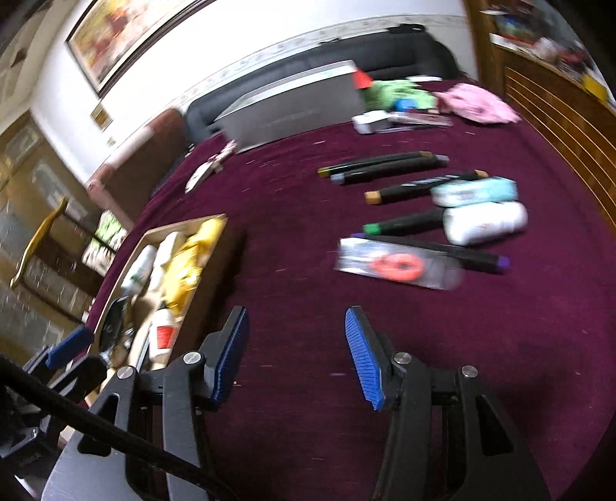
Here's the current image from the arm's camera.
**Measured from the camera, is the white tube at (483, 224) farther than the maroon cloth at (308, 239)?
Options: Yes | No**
No

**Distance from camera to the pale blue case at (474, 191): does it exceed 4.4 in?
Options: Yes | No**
Yes

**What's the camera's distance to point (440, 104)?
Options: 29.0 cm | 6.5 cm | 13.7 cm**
29.0 cm

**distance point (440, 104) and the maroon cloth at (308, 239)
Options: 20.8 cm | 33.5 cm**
33.5 cm

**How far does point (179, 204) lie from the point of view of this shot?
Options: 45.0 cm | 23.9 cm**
45.0 cm

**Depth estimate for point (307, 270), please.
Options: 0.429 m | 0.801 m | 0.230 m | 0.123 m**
0.230 m

